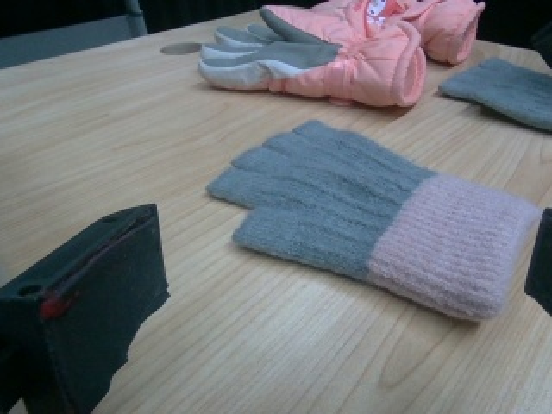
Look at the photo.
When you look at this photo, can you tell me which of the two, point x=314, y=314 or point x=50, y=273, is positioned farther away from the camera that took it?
Point x=314, y=314
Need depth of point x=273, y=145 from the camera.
~0.235 metres
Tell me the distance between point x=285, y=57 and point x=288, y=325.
~0.232 metres
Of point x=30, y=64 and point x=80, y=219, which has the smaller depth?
Point x=80, y=219
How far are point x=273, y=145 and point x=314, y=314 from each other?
~0.119 metres
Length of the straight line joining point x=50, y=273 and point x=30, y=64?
~0.449 metres
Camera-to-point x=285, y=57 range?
~0.307 metres
